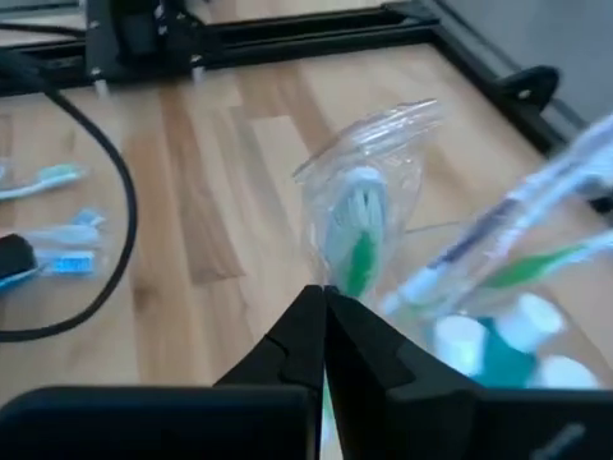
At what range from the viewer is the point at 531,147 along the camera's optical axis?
1.434 feet

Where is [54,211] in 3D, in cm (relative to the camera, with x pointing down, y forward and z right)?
(-1.6, 33.6, -21.3)

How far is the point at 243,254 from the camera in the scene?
32.7cm

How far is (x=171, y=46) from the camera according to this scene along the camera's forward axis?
45.9 centimetres

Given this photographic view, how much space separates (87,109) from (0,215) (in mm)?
153

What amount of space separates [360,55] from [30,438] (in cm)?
55.9

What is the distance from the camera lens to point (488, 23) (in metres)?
0.612

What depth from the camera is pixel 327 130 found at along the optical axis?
1.415 feet

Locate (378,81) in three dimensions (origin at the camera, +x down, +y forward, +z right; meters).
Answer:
(-0.177, 0.496, 0.085)

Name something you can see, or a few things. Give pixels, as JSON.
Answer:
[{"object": "wrapped brush", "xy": [358, 210]}]

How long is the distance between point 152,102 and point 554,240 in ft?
1.357

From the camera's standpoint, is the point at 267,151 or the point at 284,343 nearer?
the point at 284,343

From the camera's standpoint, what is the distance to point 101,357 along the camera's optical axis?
0.266 meters

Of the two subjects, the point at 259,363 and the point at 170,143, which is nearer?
the point at 259,363

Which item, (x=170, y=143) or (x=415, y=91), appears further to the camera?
(x=415, y=91)

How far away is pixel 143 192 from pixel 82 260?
0.286 ft

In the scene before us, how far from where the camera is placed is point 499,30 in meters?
0.604

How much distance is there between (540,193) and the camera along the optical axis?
20.5 centimetres
